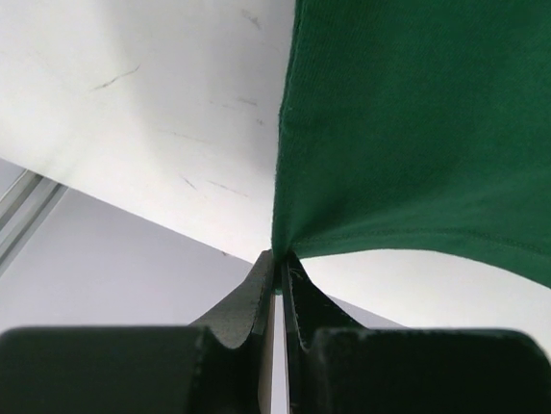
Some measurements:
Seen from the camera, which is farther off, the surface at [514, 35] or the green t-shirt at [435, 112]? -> The green t-shirt at [435, 112].
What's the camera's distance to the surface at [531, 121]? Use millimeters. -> 101 millimeters.
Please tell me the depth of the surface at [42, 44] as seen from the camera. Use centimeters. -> 16.4 centimeters.
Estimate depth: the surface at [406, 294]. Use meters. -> 0.249 meters.
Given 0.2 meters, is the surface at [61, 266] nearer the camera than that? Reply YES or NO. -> NO.
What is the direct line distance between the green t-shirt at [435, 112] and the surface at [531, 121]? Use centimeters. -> 2.6 centimeters.
